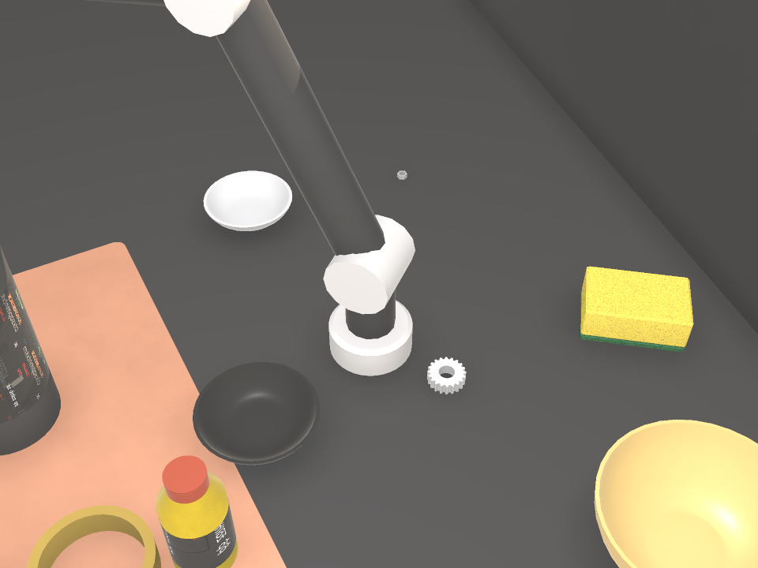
From the viewpoint of this photo, the gear at <443, 382> is 795 mm away.
From the lens, the sponge at <636, 308> is about 818 mm away.
Point <335, 22> is at a depth of 1253 mm.
The bowl at <256, 412> is at a depth of 779 mm.
